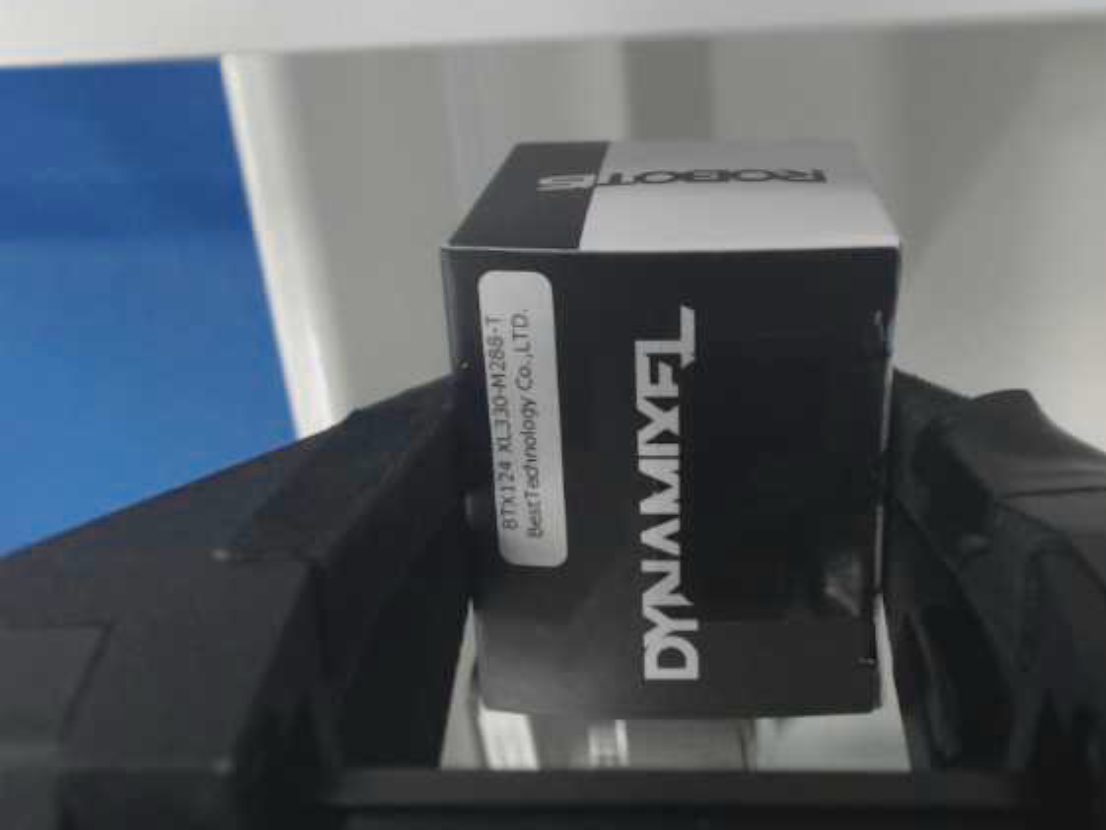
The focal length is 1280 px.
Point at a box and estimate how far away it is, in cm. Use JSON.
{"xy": [673, 308], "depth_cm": 12.8}
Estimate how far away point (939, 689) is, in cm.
11.8
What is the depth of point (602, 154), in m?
0.161
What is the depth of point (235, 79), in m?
0.178
